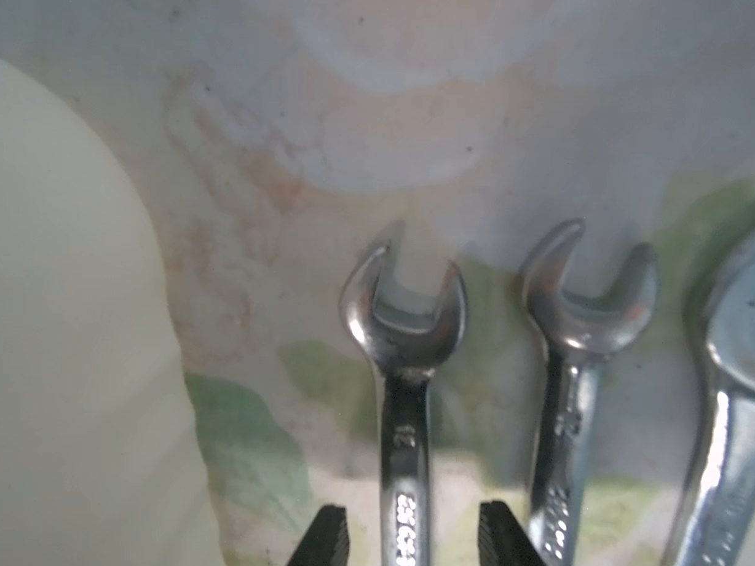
For a student exercise: find the displacement, in the gripper frame, from the fingertips to the open-end wrench at (x=404, y=413). Answer: right by 0.0 cm; up by 1.8 cm; forward by 1.2 cm
